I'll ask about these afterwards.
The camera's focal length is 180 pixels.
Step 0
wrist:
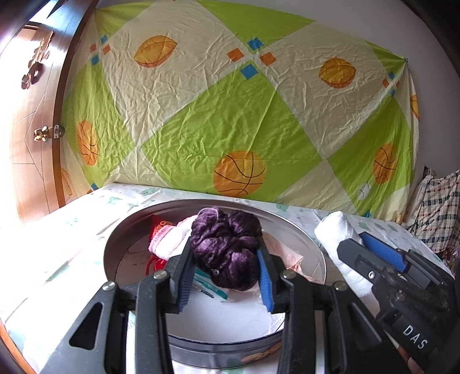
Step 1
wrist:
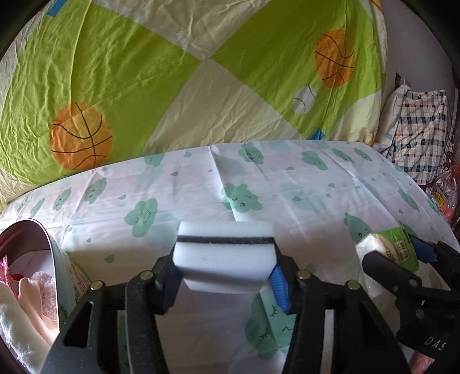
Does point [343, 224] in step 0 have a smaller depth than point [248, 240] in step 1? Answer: No
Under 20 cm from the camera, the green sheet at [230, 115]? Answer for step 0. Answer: No
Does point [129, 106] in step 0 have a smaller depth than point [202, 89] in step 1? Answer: No
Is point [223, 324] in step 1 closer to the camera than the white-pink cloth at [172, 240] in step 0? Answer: Yes
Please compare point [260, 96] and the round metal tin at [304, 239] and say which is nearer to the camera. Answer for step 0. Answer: The round metal tin at [304, 239]
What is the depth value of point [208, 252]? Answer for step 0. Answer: Approximately 9 cm
